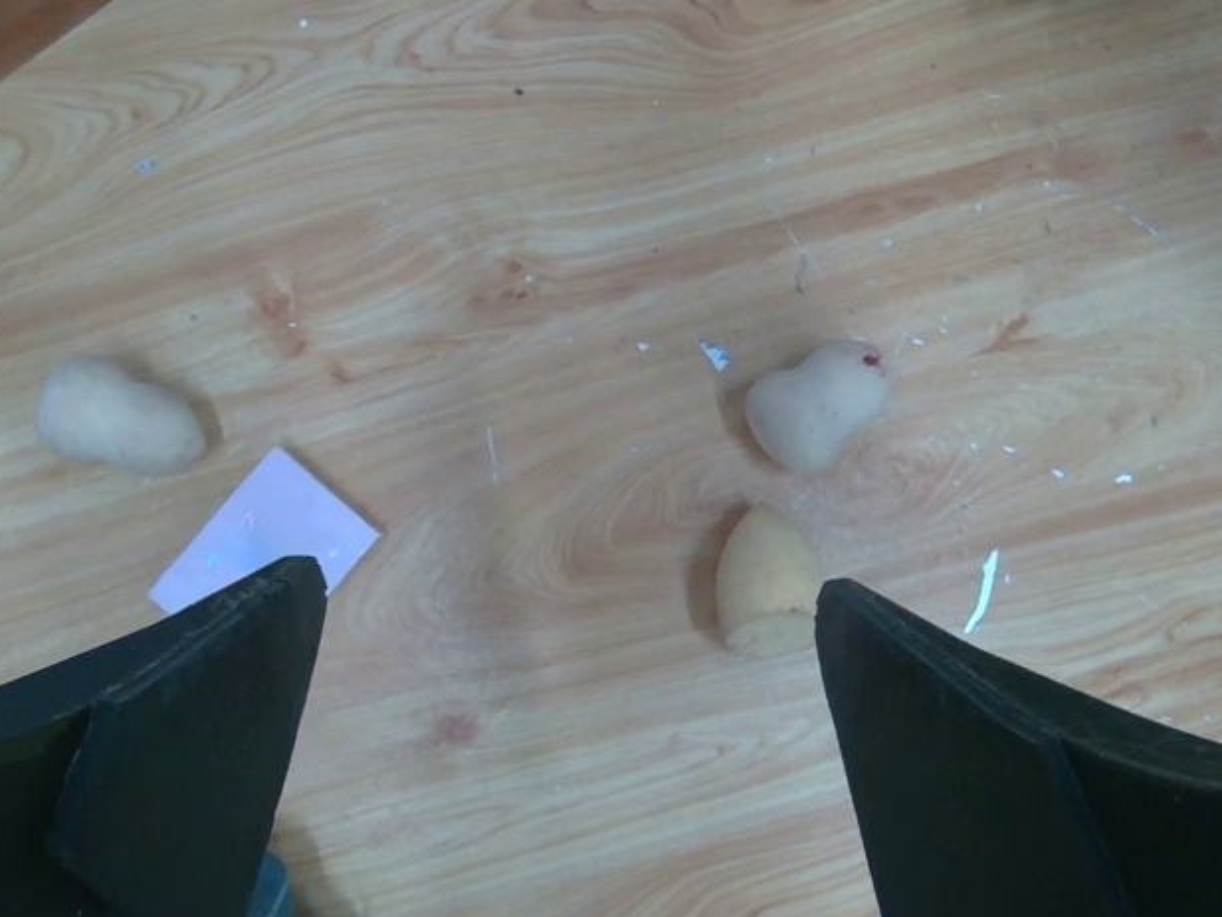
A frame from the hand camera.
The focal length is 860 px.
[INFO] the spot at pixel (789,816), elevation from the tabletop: 0.00 m
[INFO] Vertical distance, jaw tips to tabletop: 0.18 m
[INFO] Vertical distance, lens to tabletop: 0.33 m
